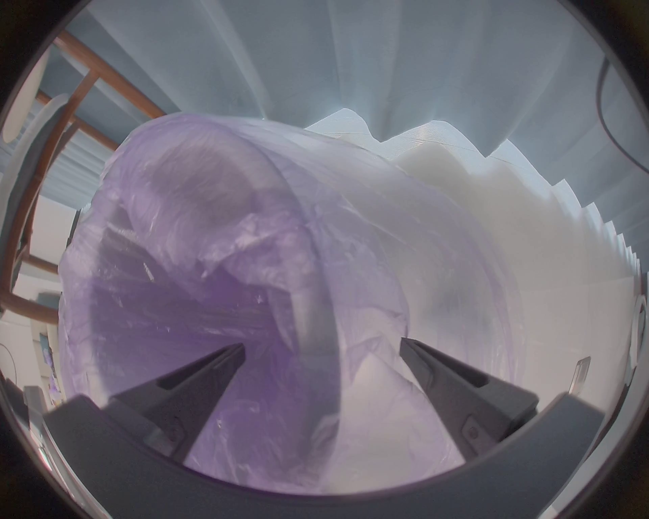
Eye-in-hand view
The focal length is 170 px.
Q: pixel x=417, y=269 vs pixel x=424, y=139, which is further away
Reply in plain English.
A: I'd go with pixel x=424, y=139.
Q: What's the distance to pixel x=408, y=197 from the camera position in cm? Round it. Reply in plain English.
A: 29 cm from the camera.
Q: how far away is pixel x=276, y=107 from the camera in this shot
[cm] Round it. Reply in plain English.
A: About 27 cm from the camera.
